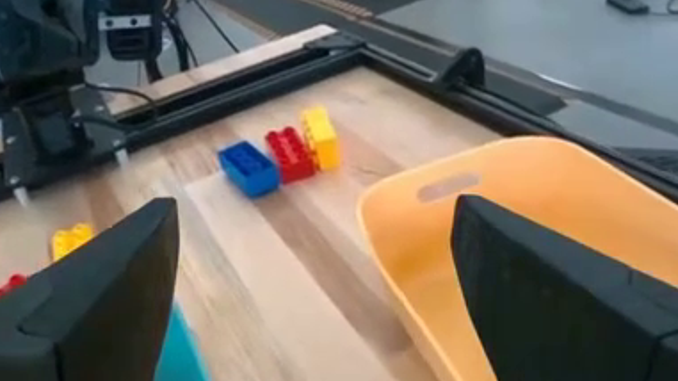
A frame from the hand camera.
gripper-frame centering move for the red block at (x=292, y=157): right 0.6 inches / down 6.2 inches
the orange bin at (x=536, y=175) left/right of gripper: right
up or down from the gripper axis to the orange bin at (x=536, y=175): down
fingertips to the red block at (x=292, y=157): 16.2 inches
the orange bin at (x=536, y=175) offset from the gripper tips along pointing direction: 9.3 inches
